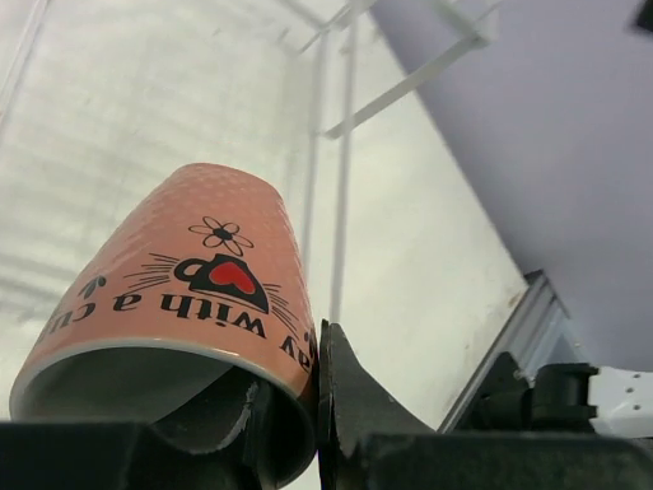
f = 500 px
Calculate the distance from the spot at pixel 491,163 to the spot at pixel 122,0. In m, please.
0.558
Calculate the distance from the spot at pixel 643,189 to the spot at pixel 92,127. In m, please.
0.676
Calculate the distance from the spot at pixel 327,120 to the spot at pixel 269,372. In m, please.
0.552
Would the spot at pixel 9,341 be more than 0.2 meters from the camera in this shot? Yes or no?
yes
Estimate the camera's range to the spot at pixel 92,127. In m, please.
0.428
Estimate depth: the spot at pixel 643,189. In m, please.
0.670
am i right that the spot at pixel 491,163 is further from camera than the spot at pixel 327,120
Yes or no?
yes
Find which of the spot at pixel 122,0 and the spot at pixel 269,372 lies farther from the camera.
spot at pixel 122,0
